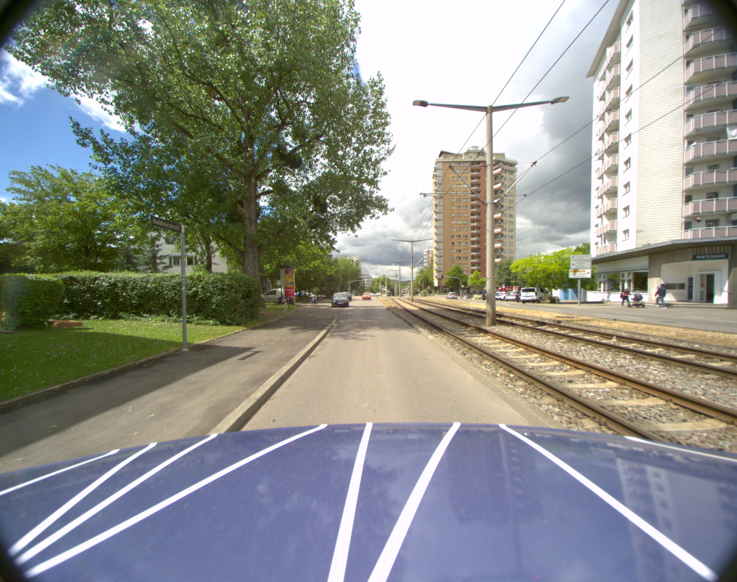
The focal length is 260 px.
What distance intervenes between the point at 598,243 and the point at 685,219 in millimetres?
12914

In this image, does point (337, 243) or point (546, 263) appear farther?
point (546, 263)

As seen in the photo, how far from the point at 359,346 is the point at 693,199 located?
4033 centimetres

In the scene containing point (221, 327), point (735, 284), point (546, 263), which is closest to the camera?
point (221, 327)

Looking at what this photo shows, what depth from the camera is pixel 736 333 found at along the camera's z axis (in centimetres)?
979

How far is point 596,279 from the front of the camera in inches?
1114

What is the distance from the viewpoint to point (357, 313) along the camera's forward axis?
65.4 feet

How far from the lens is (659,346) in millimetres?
7660

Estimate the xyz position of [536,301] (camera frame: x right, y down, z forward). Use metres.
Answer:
(19.82, 0.85, 30.70)

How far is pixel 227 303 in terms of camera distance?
372 inches

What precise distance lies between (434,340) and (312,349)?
3900mm

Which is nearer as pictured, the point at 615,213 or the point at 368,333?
the point at 368,333

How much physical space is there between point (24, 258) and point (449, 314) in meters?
34.5

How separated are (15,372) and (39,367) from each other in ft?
1.11

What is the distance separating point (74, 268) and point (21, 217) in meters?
5.12

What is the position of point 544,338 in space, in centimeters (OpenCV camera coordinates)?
(634, 160, 937)

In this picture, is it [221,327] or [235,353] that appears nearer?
[235,353]

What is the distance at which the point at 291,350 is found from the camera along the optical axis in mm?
7011

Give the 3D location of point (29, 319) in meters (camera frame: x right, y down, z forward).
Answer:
(-9.15, 0.69, 6.95)

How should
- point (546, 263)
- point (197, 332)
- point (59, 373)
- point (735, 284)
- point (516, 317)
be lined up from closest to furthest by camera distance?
point (59, 373), point (197, 332), point (516, 317), point (735, 284), point (546, 263)

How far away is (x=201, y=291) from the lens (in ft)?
32.2

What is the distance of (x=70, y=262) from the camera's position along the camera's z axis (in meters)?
21.2

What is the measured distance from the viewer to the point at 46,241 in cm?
1991
